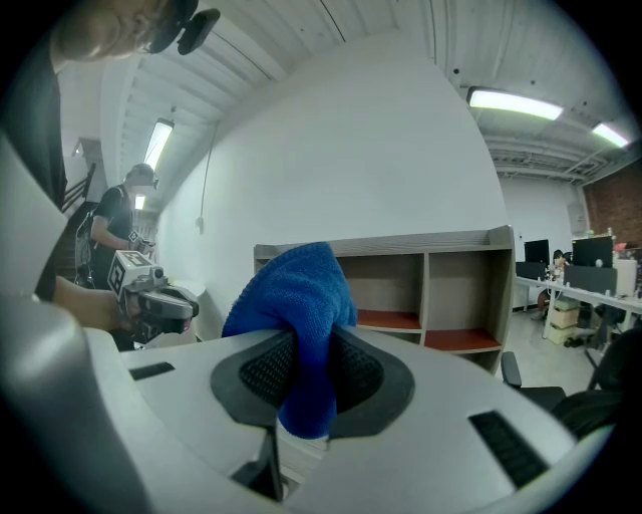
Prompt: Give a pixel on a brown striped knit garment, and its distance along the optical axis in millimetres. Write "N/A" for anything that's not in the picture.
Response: N/A

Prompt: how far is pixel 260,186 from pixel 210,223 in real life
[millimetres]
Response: 697

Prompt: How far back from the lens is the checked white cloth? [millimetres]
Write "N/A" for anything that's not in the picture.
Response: N/A

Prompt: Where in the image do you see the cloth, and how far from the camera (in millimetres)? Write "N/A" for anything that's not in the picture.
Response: 296,311, 91 millimeters

